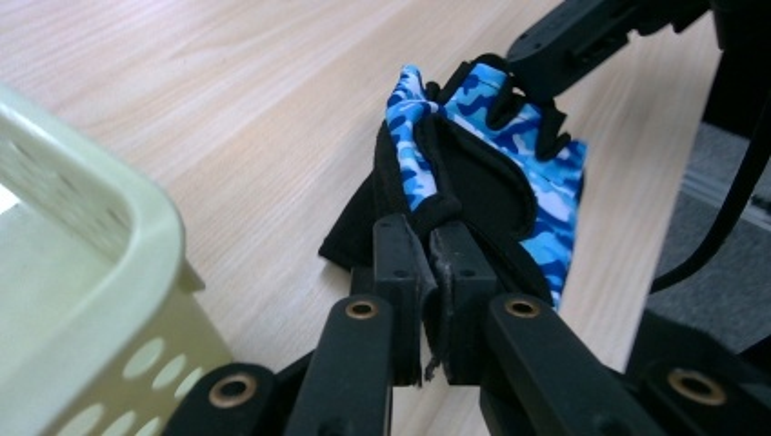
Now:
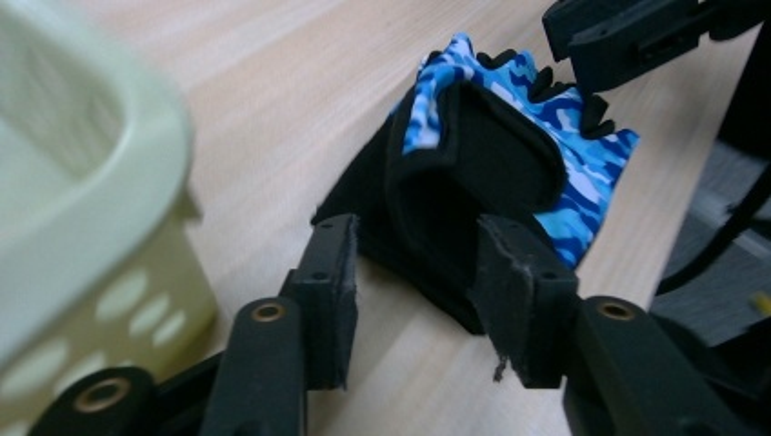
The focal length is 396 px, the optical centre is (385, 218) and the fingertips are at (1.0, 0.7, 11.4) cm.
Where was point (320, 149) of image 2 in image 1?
[315, 202]
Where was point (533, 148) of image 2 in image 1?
[500, 175]
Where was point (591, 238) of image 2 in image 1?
[570, 257]
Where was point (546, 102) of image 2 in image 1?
[503, 130]
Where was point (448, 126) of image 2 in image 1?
[435, 163]
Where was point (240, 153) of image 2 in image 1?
[245, 215]
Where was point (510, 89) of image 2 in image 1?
[468, 120]
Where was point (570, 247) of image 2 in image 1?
[555, 272]
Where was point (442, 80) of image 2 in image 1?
[415, 118]
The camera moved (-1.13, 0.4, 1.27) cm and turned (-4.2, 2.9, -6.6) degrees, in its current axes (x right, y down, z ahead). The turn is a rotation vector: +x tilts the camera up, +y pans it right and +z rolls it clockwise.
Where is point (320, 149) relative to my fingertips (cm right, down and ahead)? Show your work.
In image 1: (315, 202)
Lens distortion: small
With the camera's turn undone = (315, 202) rotated by (4.2, -2.9, 6.6) degrees = (298, 163)
Parallax in x = 298 − 320 = -22 px
Pixels from centre = 298 − 385 = -87 px
Depth = (focal length × move right − pixels from centre × move ahead) / parallax = (396 × (-1.13) − (-87) × 1.27) / (-22) = (-447.48 − (-110.49)) / (-22) = -336.99 / (-22) = 15.3 cm
Right of the camera = (x − centre x) × depth / focal length = (320 − 385) × 15.3 / 396 = -2.5 cm
Down from the camera = (y − centre y) × depth / focal length = (149 − 218) × 15.3 / 396 = -2.7 cm
From the fingertips = (right, down, depth) − fingertips = (-2.5, -2.7, 15.3) − (1.0, 0.7, 11.4) = (-3.5, -3.4, 3.9) cm
Between the fingers? no
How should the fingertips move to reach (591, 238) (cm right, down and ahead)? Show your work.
In image 1: (570, 257)
Lens distortion: small
With the camera's turn undone = (570, 257) rotated by (4.2, -2.9, 6.6) degrees = (541, 247)
Parallax in x = 541 − 591 = -50 px
Pixels from centre = 541 − 385 = 156 px
Depth = (focal length × move right − pixels from centre × move ahead) / parallax = (396 × (-1.13) − 156 × 1.27) / (-50) = (-447.48 − 198.12) / (-50) = -645.6 / (-50) = 12.9 cm
Right of the camera = (x − centre x) × depth / focal length = (591 − 385) × 12.9 / 396 = 6.7 cm
Down from the camera = (y − centre y) × depth / focal length = (238 − 218) × 12.9 / 396 = 0.7 cm
From the fingertips = (right, down, depth) − fingertips = (6.7, 0.7, 12.9) − (1.0, 0.7, 11.4) = (5.7, 0.0, 1.5) cm
Between the fingers? no
